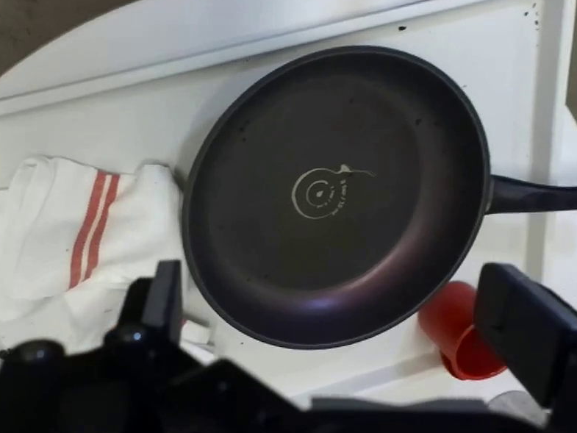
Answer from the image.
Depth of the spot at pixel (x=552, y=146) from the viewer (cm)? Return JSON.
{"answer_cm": 58.3}
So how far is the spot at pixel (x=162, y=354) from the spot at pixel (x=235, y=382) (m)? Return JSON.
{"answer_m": 0.021}
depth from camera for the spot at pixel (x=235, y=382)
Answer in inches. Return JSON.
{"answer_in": 3.6}
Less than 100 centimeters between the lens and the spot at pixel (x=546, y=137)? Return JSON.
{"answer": true}
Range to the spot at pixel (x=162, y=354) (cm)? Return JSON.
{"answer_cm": 10.6}
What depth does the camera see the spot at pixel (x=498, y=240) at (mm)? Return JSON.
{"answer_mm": 630}
